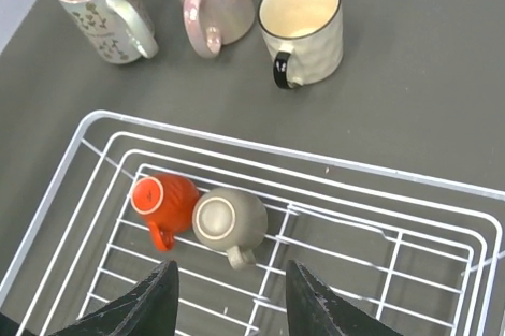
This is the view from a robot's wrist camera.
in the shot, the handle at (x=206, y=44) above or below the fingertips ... Above.
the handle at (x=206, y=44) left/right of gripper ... Left.
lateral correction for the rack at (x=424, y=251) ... Right: 18.0 cm.
